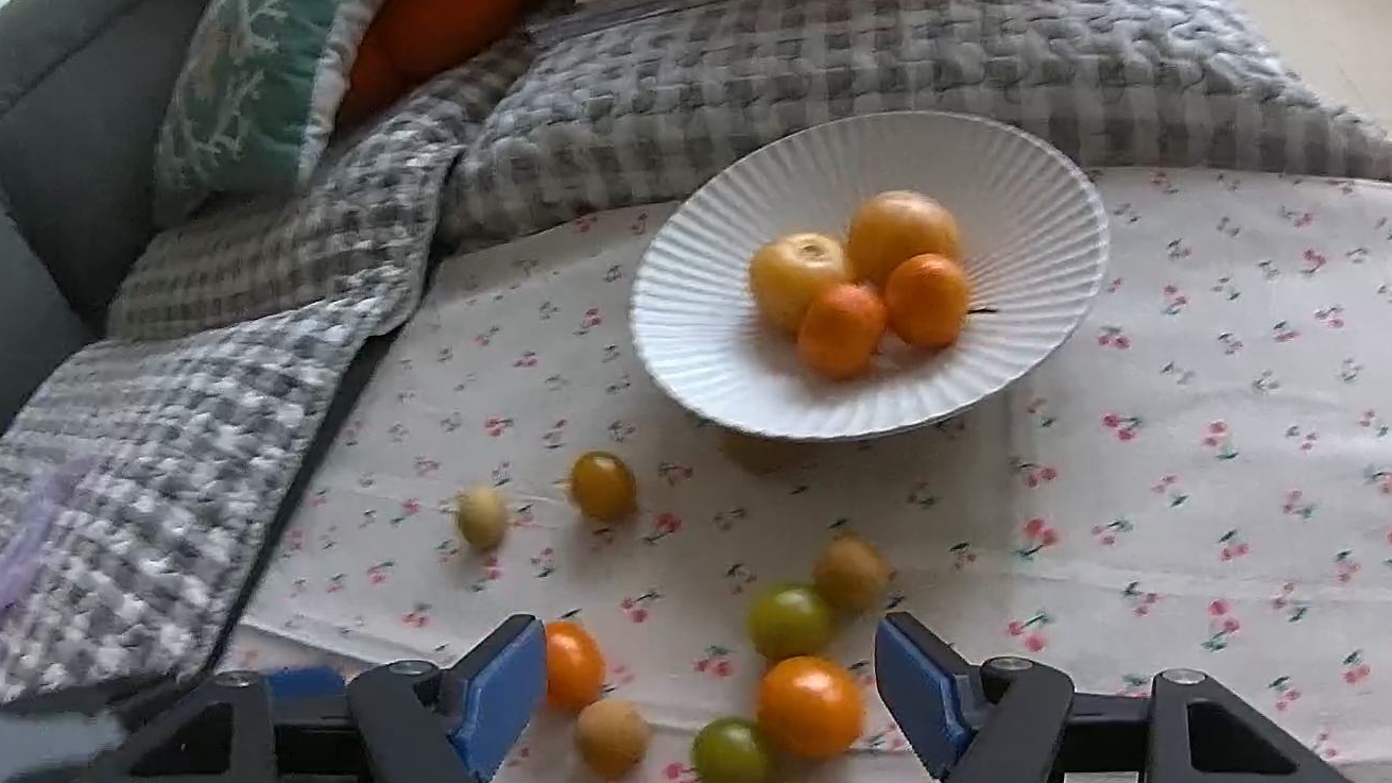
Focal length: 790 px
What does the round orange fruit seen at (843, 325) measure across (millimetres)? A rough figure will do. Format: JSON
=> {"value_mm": 31}
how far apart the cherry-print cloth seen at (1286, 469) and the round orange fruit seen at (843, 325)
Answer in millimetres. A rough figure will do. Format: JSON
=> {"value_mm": 188}
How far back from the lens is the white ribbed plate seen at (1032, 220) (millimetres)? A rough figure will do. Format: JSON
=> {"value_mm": 321}
